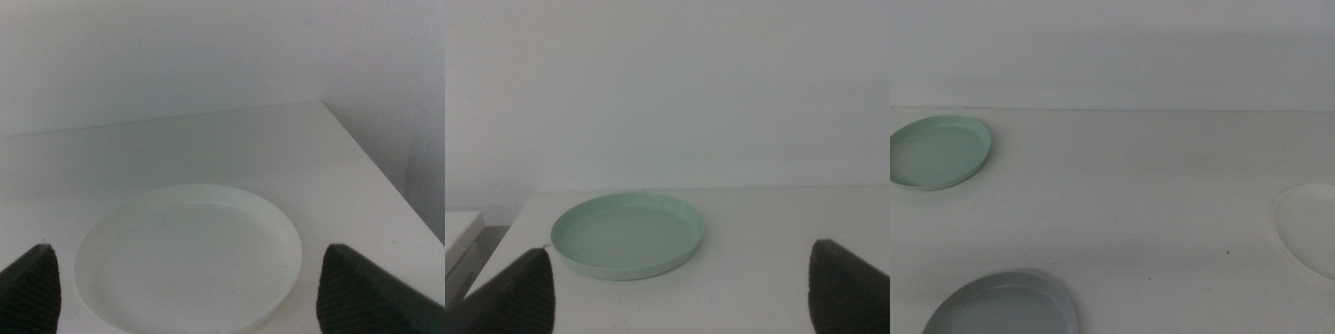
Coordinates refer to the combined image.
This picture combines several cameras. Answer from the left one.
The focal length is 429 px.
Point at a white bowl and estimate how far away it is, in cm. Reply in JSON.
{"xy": [188, 256], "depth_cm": 36.6}
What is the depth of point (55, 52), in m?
0.60
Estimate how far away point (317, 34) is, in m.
0.59
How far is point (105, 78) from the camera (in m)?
0.62
